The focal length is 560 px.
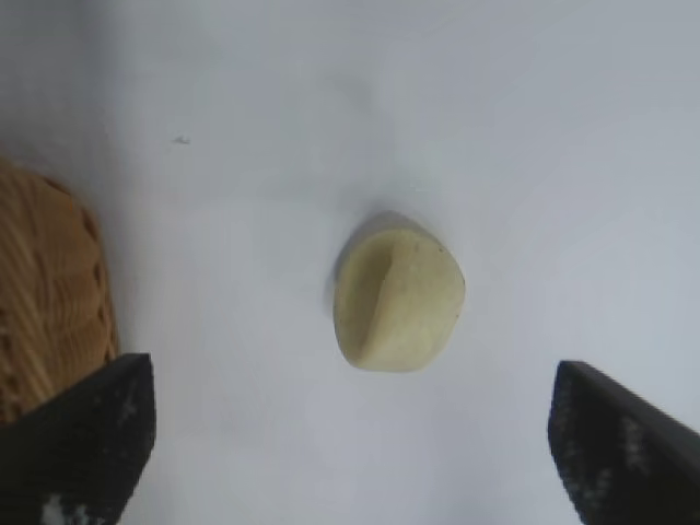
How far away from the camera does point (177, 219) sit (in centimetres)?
26.6

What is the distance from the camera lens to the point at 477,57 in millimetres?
242

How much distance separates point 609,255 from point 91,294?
0.745 feet

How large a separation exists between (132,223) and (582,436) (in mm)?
224

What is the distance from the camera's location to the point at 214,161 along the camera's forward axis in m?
0.261

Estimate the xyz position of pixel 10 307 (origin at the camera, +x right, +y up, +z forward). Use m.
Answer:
(-0.109, -0.018, 0.180)

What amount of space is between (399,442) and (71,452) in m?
0.204

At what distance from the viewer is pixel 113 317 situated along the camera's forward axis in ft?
0.889

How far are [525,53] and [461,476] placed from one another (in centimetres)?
19.6

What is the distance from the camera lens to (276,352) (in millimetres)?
271

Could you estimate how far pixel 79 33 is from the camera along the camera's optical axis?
258mm

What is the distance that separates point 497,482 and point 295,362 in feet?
0.367

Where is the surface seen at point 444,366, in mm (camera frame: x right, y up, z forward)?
(43, -55, 264)

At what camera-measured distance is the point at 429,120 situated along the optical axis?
248 mm

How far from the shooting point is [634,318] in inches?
9.89

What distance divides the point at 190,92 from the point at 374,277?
0.393 feet

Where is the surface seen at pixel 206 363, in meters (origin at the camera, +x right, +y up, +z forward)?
(-0.072, -0.055, 0.275)

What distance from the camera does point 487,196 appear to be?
25.0cm
